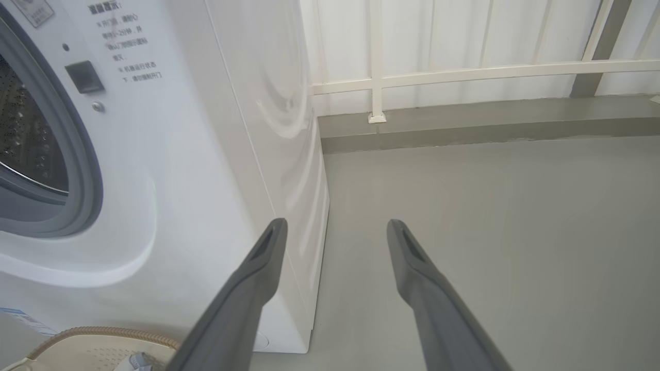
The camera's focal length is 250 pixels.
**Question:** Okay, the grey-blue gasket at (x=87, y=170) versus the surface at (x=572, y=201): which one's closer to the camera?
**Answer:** The grey-blue gasket at (x=87, y=170).

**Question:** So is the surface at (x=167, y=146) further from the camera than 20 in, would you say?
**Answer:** No.

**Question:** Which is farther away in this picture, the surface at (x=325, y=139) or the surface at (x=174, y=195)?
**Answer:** The surface at (x=325, y=139).

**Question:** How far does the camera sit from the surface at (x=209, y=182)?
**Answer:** 8.4 in.

